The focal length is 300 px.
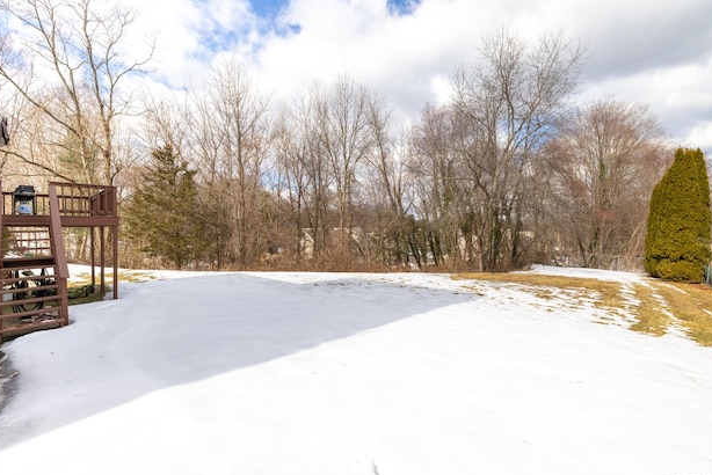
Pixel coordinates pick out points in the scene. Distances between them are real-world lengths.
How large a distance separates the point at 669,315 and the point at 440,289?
4235mm

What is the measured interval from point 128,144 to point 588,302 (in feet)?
71.8

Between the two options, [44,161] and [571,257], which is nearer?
[44,161]

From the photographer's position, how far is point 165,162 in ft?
49.7

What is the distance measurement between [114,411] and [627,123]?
26903 mm

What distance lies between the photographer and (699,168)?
10.5 meters

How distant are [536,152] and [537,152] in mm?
51

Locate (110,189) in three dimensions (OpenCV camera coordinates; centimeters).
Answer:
(-528, -103, 653)

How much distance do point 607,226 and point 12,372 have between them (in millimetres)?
24264

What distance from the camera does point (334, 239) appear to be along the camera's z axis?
52.4ft

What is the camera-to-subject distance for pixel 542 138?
13.0 m

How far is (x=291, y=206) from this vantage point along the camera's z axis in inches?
704

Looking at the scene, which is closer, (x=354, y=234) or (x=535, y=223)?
(x=535, y=223)

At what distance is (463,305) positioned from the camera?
19.6 feet

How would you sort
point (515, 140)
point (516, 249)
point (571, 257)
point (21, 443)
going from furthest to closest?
point (571, 257) → point (516, 249) → point (515, 140) → point (21, 443)

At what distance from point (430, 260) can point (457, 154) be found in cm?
665

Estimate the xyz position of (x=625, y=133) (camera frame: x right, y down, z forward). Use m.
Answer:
(17.01, -6.53, 19.13)

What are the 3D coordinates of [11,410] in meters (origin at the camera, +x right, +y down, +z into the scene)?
(-2.70, 1.36, 2.37)

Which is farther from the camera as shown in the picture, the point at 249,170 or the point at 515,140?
the point at 249,170

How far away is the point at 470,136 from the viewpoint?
14.1m

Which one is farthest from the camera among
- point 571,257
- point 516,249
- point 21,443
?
point 571,257

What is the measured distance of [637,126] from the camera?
63.0 feet

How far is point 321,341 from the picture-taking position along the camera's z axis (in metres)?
3.85
